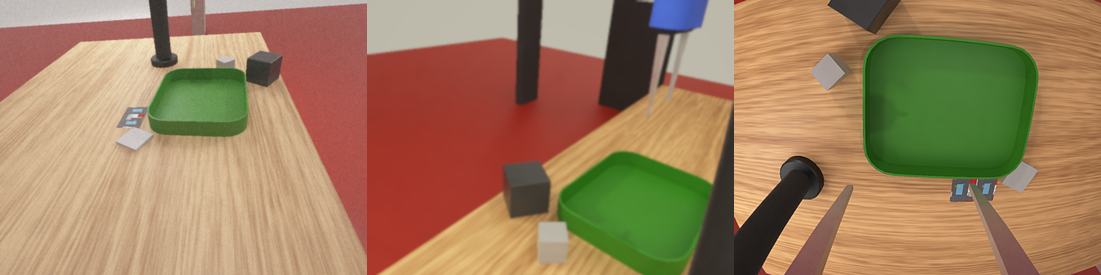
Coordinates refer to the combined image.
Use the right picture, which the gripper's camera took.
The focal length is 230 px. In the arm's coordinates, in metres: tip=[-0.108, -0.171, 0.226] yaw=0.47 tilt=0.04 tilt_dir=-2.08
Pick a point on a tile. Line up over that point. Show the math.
Tile: pixel (1020, 176)
Spot straight below the gripper: (914, 112)
Offset right in the picture ≈ 0.196 m
Offset up in the picture ≈ -0.122 m
Picture right, in the arm's axes = (cos(yaw), sin(yaw)) = (cos(0.47), sin(0.47)) = (0.892, 0.453)
Picture up, in the arm's axes = (-sin(yaw), cos(yaw)) = (-0.453, 0.892)
Move = offset right × picture right + offset up × picture up = 0.196 × (0.892, 0.453) + (-0.122) × (-0.453, 0.892) = (0.230, -0.020) m
Target = tip + move = (-0.108, -0.171) + (0.230, -0.020) = (0.122, -0.191) m
Distance to move = √(0.230² + (-0.020)²) = 0.231 m
Lined up before the move (within 0.02 m)? 0.231 ≥ 0.02, so no
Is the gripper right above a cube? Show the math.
Cube: pixel (830, 71)
Spot straight below the gripper: (914, 112)
Offset right in the picture ≈ -0.115 m
Offset up in the picture ≈ 0.072 m
Picture right, in the arm's axes = (cos(yaw), sin(yaw)) = (cos(0.47), sin(0.47)) = (0.892, 0.453)
Picture up, in the arm's axes = (-sin(yaw), cos(yaw)) = (-0.453, 0.892)
Move = offset right × picture right + offset up × picture up = -0.115 × (0.892, 0.453) + 0.072 × (-0.453, 0.892) = (-0.135, 0.012) m
Target = tip + move = (-0.108, -0.171) + (-0.135, 0.012) = (-0.243, -0.159) m
Distance to move = √((-0.135)² + 0.012²) = 0.136 m
Lined up (within 0.02 m)? 0.136 ≥ 0.02, so no
